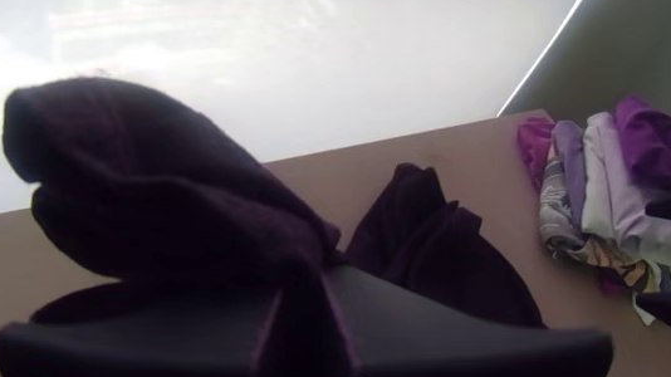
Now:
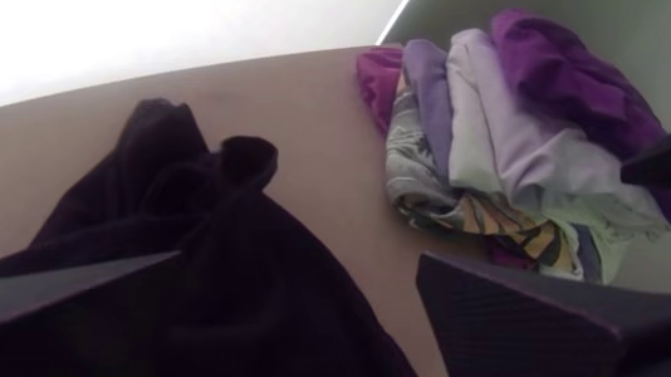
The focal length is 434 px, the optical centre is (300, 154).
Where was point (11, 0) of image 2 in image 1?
[238, 52]
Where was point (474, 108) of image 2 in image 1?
[601, 177]
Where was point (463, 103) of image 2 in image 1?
[593, 173]
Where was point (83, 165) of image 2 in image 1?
[357, 206]
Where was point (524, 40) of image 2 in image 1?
[639, 130]
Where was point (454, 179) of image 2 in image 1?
[584, 227]
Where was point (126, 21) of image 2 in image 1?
[325, 73]
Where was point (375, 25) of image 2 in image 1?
[513, 79]
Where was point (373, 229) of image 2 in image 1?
[531, 258]
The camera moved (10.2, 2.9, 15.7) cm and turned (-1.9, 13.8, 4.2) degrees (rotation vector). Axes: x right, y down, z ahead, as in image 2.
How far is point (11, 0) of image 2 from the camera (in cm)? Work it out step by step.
In image 1: (238, 52)
Lens distortion: too large to triangulate
Depth ≈ 41.2 cm
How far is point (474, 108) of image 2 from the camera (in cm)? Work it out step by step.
In image 1: (601, 177)
Lens distortion: too large to triangulate
Depth ≈ 35.0 cm
